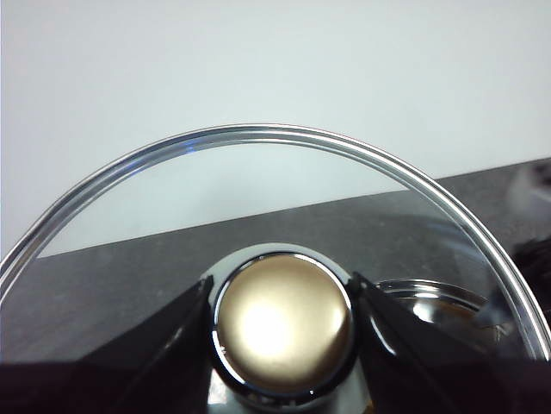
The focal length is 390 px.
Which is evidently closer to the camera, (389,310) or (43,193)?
(389,310)

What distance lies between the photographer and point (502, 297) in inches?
6.72

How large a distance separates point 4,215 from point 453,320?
0.811m

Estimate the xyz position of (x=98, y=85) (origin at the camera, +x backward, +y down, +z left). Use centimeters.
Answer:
(-69.1, -21.4, 32.2)

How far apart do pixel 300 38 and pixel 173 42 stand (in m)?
0.229

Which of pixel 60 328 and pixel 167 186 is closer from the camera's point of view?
pixel 60 328

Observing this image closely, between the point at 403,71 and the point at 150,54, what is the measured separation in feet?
1.601

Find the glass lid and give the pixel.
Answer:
(259, 172)

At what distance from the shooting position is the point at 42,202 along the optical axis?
770 mm

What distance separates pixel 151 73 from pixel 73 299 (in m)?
0.425

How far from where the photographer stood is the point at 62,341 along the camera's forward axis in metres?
0.622

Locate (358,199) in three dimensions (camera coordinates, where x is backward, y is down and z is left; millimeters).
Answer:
(-899, -18, -176)

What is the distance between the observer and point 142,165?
0.614 feet

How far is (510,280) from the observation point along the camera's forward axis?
6.63 inches

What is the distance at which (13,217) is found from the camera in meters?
0.773

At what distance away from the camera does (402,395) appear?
8.7cm

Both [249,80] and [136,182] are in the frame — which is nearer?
[249,80]

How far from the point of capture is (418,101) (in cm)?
83.6
